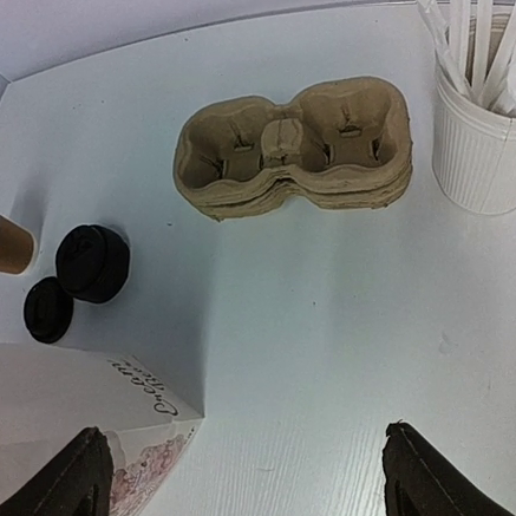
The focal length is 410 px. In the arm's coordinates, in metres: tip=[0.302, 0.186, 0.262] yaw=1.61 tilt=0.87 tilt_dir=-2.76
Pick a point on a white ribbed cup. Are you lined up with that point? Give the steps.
White ribbed cup: pixel (491, 156)
Where the gripper would land if lowered straight down: (359, 400)
Offset right in the picture ≈ 0.123 m
Offset up in the picture ≈ 0.157 m
Picture right, in the arm's axes = (cos(yaw), sin(yaw)) = (cos(1.61), sin(1.61)) = (-0.039, 0.999)
Picture up, in the arm's axes = (-sin(yaw), cos(yaw)) = (-0.999, -0.039)
Move = offset right * picture right + offset up * picture up = 0.123 * (-0.039, 0.999) + 0.157 * (-0.999, -0.039) = (-0.162, 0.117) m
Target = tip + move = (0.302, 0.186) + (-0.162, 0.117) = (0.140, 0.303) m
Distance to move = sqrt((-0.162)^2 + 0.117^2) = 0.200 m
Lined up (within 0.02 m)? 0.200 >= 0.02, so no
